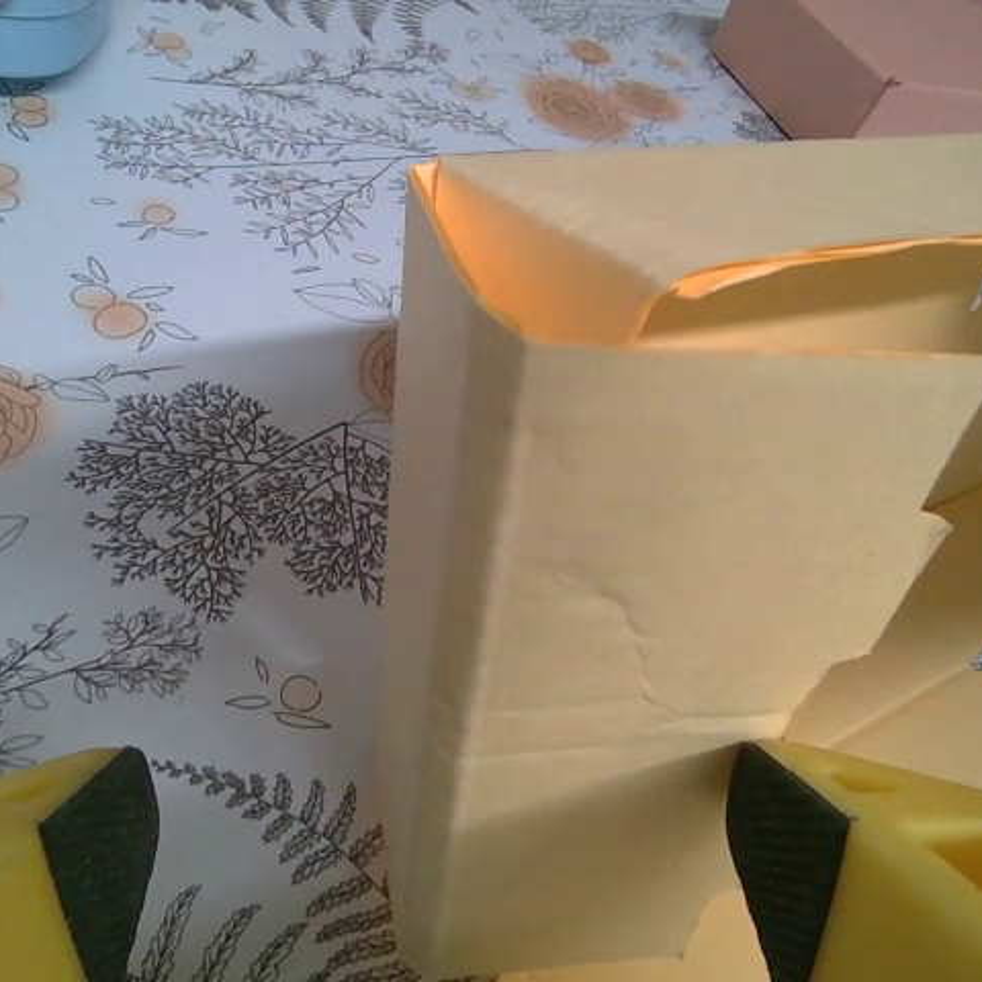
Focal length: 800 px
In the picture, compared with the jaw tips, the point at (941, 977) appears lower.
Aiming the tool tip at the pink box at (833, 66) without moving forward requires 16.3 cm to the right and 8.8 cm up.
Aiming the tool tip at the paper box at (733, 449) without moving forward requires 2.4 cm to the right and 4.6 cm up.
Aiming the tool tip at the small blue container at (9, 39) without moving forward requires 11.4 cm to the left and 8.9 cm up.
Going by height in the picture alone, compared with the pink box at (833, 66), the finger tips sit lower.
